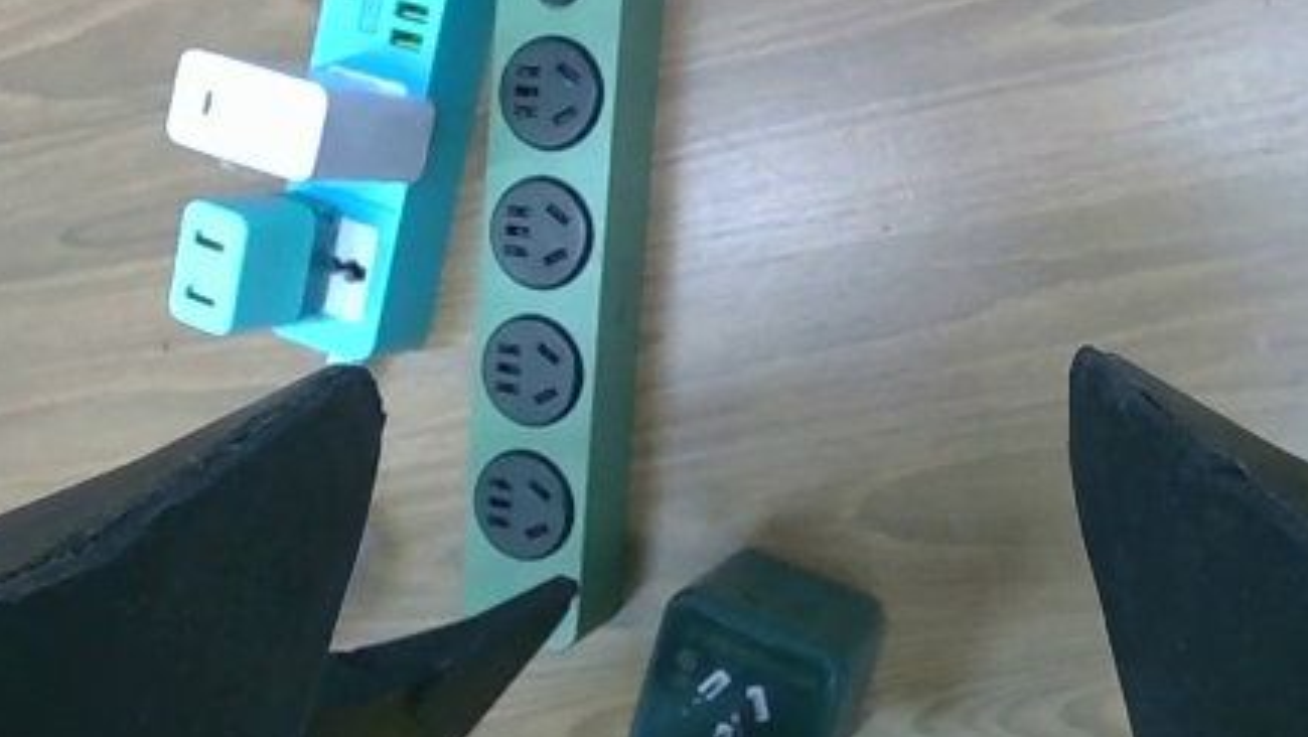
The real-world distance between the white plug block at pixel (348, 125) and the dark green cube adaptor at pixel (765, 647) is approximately 0.194 m.
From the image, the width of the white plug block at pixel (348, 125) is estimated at 0.031 m.
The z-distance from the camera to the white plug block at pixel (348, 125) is 0.353 m.
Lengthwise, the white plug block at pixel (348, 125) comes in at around 0.076 m.
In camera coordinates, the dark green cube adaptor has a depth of 0.334 m.
